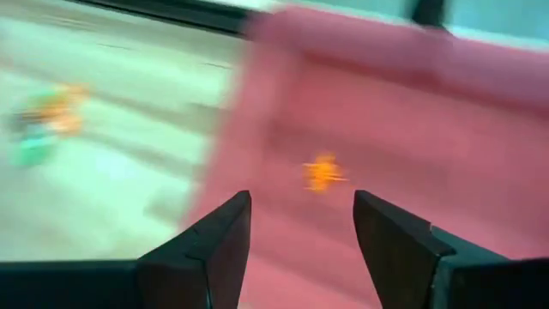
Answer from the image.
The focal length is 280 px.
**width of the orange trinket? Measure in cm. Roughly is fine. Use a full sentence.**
The physical width of the orange trinket comes out to 3 centimetres.

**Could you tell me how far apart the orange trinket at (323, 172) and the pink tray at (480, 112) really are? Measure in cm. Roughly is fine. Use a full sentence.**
The pink tray lies at a distance from the orange trinket of about 12 centimetres.

